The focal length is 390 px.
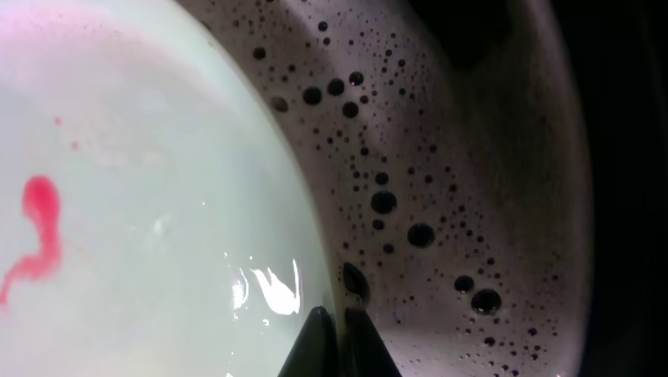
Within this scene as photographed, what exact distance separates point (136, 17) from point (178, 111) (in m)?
0.027

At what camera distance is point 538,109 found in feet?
0.301

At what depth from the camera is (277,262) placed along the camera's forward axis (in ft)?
0.350

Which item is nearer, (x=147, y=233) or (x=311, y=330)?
(x=311, y=330)

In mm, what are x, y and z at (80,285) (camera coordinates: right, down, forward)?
(-79, 30, 118)

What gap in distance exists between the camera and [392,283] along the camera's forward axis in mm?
103

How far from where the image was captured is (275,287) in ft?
0.353

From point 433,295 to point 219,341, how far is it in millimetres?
62

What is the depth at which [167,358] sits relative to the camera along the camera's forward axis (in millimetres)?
115

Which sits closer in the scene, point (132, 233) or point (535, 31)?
point (535, 31)

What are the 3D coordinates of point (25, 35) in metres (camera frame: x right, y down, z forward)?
(-0.089, -0.044, 0.110)

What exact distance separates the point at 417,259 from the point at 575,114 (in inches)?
1.99

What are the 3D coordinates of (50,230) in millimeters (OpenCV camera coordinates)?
(-88, 13, 117)

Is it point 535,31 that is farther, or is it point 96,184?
point 96,184

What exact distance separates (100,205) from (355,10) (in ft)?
0.296

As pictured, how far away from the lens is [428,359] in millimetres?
104

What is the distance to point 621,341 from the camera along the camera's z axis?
95mm

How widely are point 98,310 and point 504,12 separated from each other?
14.0 cm

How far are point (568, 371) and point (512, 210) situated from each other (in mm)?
44

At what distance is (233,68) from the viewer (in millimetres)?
103

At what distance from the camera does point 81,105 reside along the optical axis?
10.9 cm
